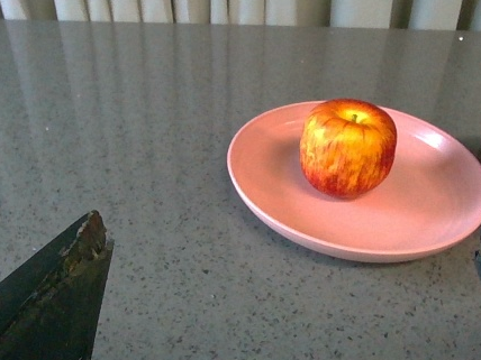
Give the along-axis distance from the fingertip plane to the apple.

180 mm

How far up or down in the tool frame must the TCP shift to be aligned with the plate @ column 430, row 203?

down 151 mm

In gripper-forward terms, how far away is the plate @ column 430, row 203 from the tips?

183 mm

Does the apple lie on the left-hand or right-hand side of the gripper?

right

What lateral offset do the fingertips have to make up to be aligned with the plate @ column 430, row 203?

right 131 mm

